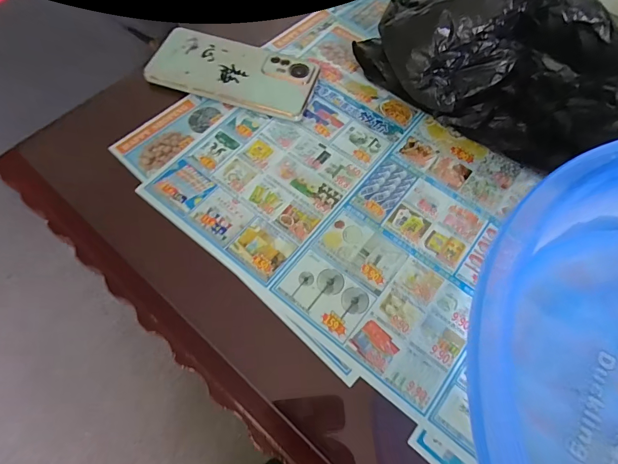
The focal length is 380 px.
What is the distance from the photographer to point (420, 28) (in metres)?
0.323

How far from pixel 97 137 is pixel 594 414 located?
44.3cm

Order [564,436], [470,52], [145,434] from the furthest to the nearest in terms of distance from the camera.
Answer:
[145,434] > [470,52] > [564,436]

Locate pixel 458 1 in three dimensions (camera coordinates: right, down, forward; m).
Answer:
(0.122, -0.187, 0.315)

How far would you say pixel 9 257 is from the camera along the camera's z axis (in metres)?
1.160

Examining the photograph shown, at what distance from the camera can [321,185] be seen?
343 mm

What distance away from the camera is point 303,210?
1.087 feet

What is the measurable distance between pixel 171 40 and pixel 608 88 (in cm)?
42.1

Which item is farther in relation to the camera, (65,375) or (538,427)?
(65,375)

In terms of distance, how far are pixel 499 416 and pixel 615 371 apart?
0.088 m

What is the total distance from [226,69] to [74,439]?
37.41 inches

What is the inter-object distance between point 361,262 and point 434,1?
227mm

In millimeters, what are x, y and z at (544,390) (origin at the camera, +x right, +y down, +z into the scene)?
(155, 105, 257)

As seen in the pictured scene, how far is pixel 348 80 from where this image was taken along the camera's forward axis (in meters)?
0.404

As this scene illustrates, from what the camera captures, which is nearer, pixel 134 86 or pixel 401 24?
pixel 401 24

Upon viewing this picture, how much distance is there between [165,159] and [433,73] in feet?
0.829

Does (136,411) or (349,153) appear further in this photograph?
(136,411)

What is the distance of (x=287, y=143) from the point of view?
0.364 metres

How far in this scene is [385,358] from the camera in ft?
0.922

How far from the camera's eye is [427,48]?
32.5 centimetres

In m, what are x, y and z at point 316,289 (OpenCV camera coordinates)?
(0.006, 0.045, 0.302)

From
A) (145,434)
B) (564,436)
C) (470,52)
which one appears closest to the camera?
(564,436)

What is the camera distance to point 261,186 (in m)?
0.340
